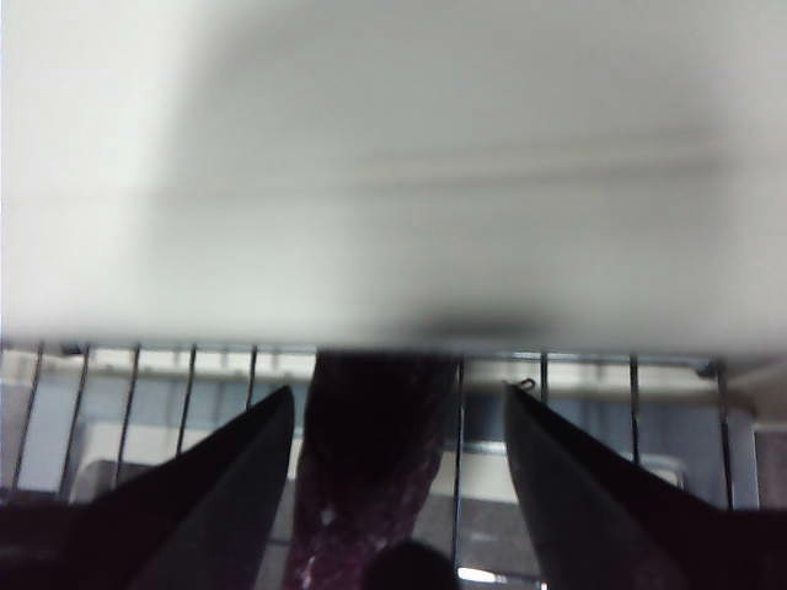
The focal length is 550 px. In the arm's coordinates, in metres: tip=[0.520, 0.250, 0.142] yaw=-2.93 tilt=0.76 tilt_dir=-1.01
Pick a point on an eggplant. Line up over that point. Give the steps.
Eggplant: pixel (370, 467)
Going straight down, the gripper lands at: (414, 428)
Offset right in the picture: about -0.009 m
Offset up in the picture: about -0.009 m
Picture right, in the arm's axes = (cos(yaw), sin(yaw)) = (cos(-2.93), sin(-2.93)) = (-0.978, -0.210)
Picture up, in the arm's axes = (-sin(yaw), cos(yaw)) = (0.210, -0.978)
Move = offset right * picture right + offset up * picture up = -0.009 * (-0.978, -0.210) + (-0.009) * (0.210, -0.978) = (0.007, 0.011) m
Target = tip + move = (0.520, 0.250) + (0.007, 0.011) = (0.527, 0.261) m
Length of the move = sqrt(0.007^2 + 0.011^2) = 0.013 m
Lined up before moving (within 0.02 m)? 0.013 < 0.02, so yes
